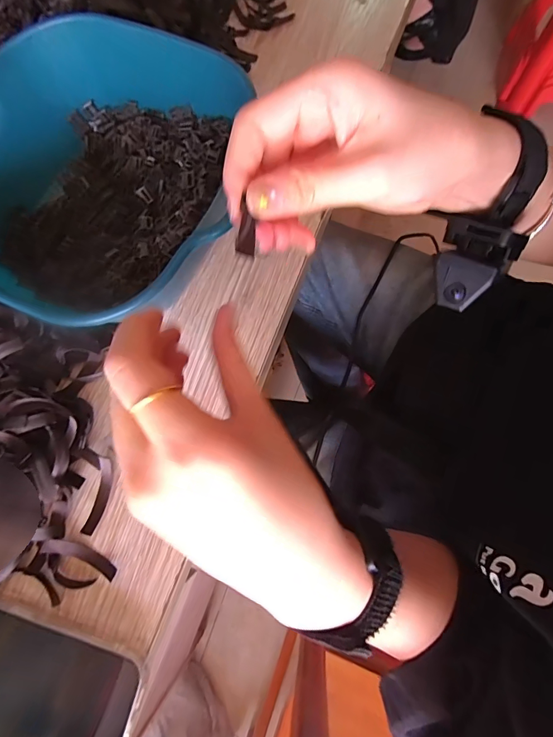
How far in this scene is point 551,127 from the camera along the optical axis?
1082 millimetres

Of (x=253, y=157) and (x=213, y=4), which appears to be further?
(x=213, y=4)

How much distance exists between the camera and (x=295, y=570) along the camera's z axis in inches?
6.14

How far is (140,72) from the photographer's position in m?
0.292

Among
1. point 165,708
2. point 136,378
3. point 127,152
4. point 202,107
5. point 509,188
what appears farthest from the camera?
point 165,708

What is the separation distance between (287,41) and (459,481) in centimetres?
43.8

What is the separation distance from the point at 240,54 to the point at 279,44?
39 millimetres

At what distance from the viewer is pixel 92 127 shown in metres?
0.330

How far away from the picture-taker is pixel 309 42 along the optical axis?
1.195ft

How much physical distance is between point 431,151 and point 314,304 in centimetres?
39.2

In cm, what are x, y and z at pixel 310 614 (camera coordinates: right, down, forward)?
(1.5, 10.4, 16.8)

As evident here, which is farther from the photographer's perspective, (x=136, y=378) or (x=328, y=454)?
(x=328, y=454)

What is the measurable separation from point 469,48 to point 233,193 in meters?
1.522

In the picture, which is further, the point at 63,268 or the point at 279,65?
the point at 279,65

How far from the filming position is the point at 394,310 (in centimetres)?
47.3

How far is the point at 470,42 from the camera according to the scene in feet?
3.788

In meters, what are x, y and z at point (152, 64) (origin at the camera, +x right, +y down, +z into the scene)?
(-0.093, -0.230, 0.283)

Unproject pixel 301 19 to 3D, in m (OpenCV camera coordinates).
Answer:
(0.025, -0.342, 0.363)

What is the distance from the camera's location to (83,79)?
307 mm

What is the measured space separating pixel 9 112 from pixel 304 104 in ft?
0.896

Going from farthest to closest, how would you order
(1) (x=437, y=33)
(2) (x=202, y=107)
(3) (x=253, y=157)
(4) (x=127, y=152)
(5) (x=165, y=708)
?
(1) (x=437, y=33) → (5) (x=165, y=708) → (4) (x=127, y=152) → (2) (x=202, y=107) → (3) (x=253, y=157)

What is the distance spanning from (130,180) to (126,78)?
7.9 centimetres

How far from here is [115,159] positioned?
32.3cm
